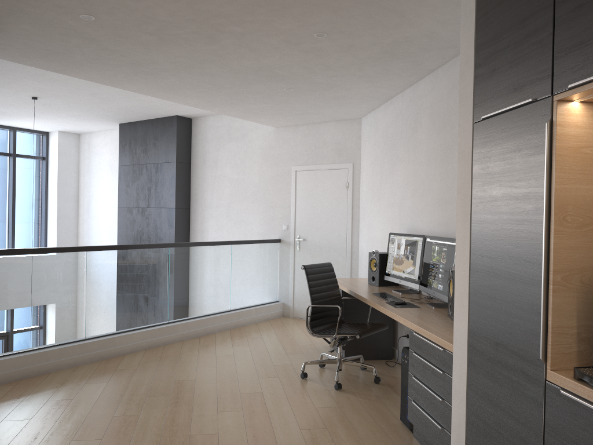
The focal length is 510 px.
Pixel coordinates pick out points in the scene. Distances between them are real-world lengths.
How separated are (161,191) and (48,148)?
11.1ft

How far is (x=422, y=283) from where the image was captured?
168 inches

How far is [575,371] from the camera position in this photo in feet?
6.07

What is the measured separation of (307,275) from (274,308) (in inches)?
109

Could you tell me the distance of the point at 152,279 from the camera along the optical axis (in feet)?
18.2

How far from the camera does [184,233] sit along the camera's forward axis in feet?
27.4

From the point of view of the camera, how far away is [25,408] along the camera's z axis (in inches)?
145

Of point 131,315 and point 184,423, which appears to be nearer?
point 184,423

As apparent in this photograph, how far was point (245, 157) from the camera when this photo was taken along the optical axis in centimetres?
774

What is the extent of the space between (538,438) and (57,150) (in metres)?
9.96

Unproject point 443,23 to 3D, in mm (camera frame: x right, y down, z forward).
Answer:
(960, -1301, 3360)

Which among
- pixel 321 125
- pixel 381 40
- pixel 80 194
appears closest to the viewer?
pixel 381 40

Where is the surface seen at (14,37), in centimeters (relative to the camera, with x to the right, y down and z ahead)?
(-209, -137, 380)

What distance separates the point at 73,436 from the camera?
325 centimetres

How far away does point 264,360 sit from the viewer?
505 centimetres

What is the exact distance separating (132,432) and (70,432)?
393 millimetres

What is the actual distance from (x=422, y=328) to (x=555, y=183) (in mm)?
1445

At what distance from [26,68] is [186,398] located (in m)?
4.11

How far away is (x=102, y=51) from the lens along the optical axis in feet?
13.4

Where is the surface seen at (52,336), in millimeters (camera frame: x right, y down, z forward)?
(-2205, 1036, 4651)

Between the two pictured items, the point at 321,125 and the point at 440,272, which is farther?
the point at 321,125

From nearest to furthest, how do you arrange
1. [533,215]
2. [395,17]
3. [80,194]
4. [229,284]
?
1. [533,215]
2. [395,17]
3. [229,284]
4. [80,194]
